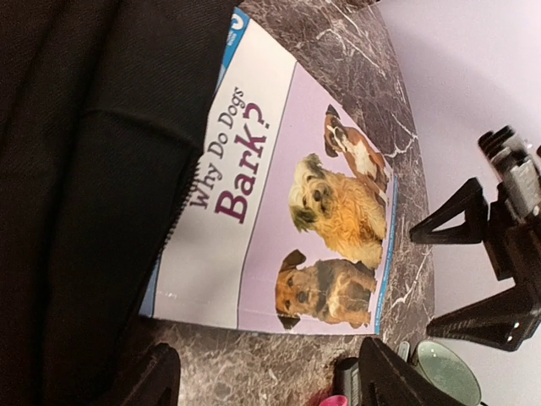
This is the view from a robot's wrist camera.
* **the spot at pixel (478, 383)-the spot at pixel (415, 63) closer to camera:** the spot at pixel (478, 383)
* **the spot at pixel (436, 238)-the spot at pixel (440, 79) closer to camera:** the spot at pixel (436, 238)
* **the spot at pixel (419, 35)-the spot at pixel (248, 180) closer to camera:** the spot at pixel (248, 180)
* **the spot at pixel (436, 238)–the spot at pixel (440, 24) distance:** 0.43 m
* **distance camera to the spot at pixel (440, 24):** 0.39 m
